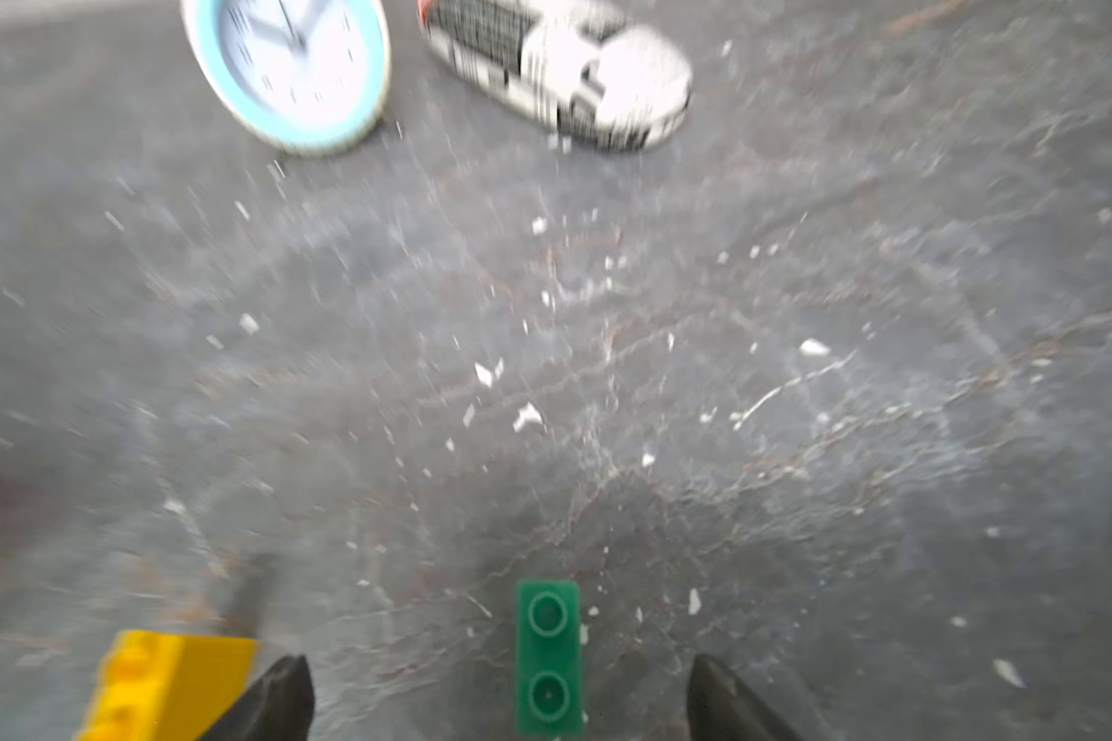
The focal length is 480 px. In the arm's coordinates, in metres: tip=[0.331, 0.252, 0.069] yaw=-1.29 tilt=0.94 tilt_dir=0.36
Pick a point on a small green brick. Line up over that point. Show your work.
Small green brick: at (549, 658)
Going straight down, the gripper lands at: (519, 677)
Offset right in the image ≈ 0.007 m
Offset up in the image ≈ 0.003 m
Image right, in the arm's axes = (cos(yaw), sin(yaw)) = (cos(-1.29), sin(-1.29)) = (0.277, -0.961)
Image up, in the arm's axes = (-sin(yaw), cos(yaw)) = (0.961, 0.277)
Move = offset right × image right + offset up × image up = 0.007 × (0.277, -0.961) + 0.003 × (0.961, 0.277) = (0.005, -0.006) m
New position = tip + move = (0.331, 0.252) + (0.005, -0.006) = (0.336, 0.246) m
Distance to move = √(0.005² + (-0.006)²) = 0.008 m
Lined up before the move (within 0.02 m)? 0.008 < 0.02, so yes
